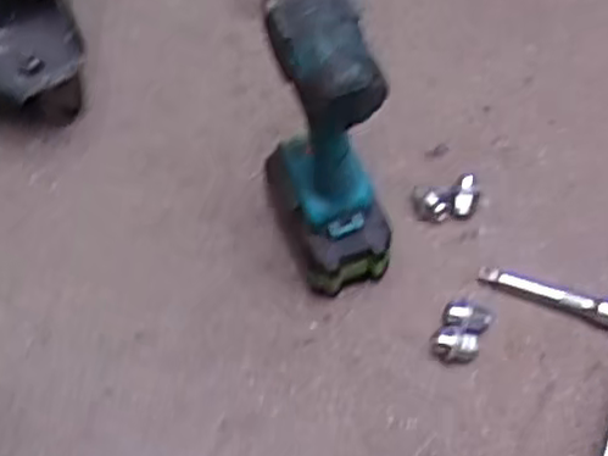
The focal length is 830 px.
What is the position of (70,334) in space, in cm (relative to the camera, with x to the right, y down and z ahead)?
(-20.5, 9.3, 73.1)

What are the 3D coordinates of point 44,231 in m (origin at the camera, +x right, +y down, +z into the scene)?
(-0.241, 0.003, 0.780)

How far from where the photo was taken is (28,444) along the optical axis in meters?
0.678

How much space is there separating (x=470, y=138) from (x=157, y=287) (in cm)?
33.0

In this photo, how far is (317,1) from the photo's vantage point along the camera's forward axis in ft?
1.792

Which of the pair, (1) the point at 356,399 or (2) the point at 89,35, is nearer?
(1) the point at 356,399

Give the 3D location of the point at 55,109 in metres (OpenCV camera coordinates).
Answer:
(-0.239, -0.114, 0.811)

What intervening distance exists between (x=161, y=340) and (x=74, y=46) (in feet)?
0.921

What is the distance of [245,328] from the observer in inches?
28.19

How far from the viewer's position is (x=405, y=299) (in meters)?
0.739

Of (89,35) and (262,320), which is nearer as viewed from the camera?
(262,320)

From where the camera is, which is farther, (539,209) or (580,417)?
(539,209)

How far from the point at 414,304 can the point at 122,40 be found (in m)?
0.407

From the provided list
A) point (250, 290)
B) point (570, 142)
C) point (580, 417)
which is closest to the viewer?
point (580, 417)

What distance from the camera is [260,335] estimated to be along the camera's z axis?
71.4 cm

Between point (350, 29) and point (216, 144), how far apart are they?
0.332m

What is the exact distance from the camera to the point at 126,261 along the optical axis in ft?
2.555

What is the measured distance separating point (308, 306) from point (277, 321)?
0.031 meters

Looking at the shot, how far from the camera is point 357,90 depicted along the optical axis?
20.87 inches

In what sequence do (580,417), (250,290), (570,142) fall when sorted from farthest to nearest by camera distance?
(570,142) > (250,290) > (580,417)

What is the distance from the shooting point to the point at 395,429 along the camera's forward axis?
681 mm

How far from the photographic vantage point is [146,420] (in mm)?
676

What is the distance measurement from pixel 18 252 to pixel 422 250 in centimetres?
37.5
